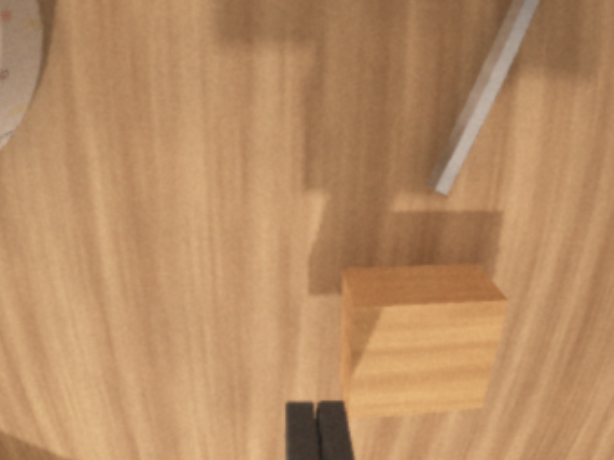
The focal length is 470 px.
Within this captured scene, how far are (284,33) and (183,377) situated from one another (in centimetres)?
10.0

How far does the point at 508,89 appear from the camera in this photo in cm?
10.9

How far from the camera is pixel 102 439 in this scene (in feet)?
0.464

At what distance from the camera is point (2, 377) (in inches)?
5.12

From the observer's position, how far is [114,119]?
10.5 centimetres

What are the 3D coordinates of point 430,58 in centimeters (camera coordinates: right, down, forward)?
(2.9, -4.1, 10.6)

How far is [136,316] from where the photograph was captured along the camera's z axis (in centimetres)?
12.5

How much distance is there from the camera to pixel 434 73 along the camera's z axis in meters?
0.107

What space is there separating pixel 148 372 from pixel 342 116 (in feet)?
0.300

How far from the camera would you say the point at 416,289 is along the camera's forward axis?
0.112 metres

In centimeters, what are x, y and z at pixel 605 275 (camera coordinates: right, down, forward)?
(9.5, 1.1, 13.0)

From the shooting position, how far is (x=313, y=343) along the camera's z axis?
0.132 m

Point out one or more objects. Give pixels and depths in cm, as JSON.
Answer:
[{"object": "block", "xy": [418, 338], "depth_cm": 10.9}]
